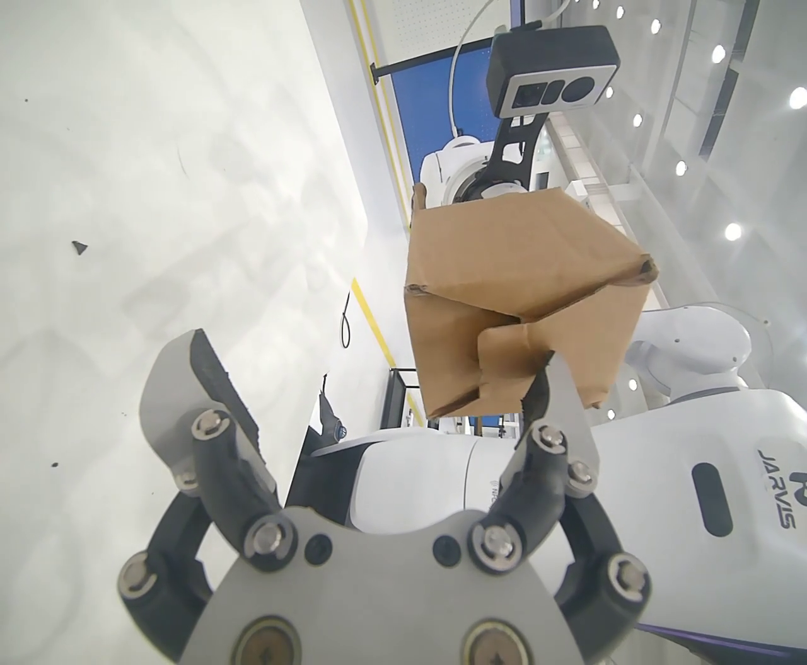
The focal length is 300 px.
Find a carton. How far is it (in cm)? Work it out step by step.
Location: (511, 278)
Endpoints: (404, 300), (642, 308)
Size in the image = √((642 − 404)² + (308 − 300)²) = 238 px
True size ≈ 8.6 cm
Distance from the camera = focal length × true size ÷ size in the image = 300 × 8.6 ÷ 238 = 10.8 cm
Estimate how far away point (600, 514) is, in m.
0.068
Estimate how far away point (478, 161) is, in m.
0.269
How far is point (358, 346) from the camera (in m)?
2.070
